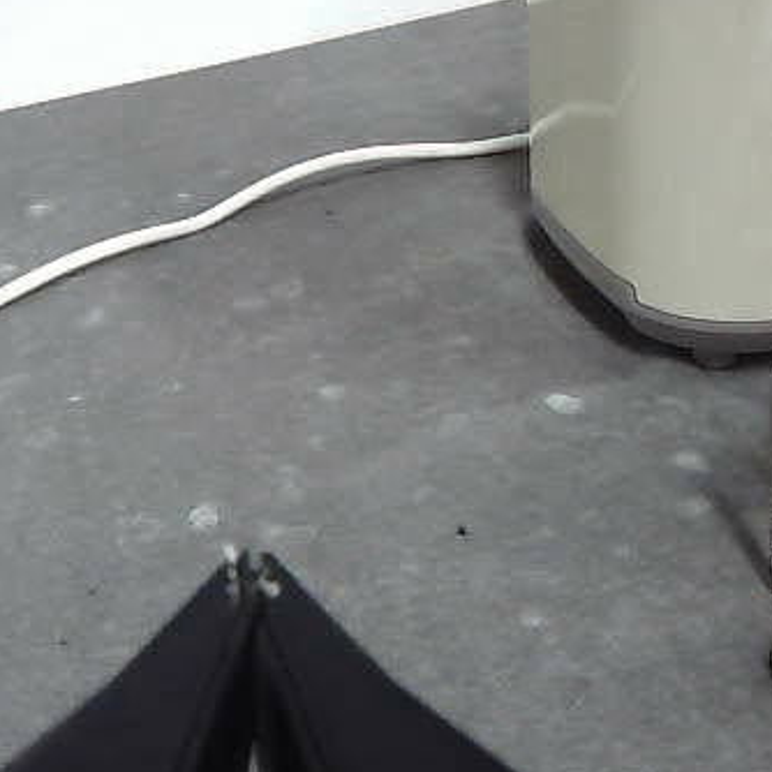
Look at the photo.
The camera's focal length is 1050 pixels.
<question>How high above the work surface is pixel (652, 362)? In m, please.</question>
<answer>0.000</answer>
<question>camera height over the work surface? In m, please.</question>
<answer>0.214</answer>
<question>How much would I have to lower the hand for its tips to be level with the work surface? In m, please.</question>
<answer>0.120</answer>
